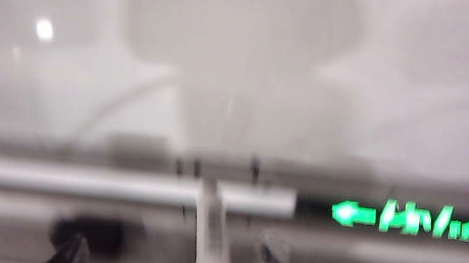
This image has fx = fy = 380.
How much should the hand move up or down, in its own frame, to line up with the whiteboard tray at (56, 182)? down by 2.7 inches
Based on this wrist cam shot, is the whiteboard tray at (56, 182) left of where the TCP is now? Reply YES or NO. YES
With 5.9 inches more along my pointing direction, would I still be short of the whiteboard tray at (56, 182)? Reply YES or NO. NO
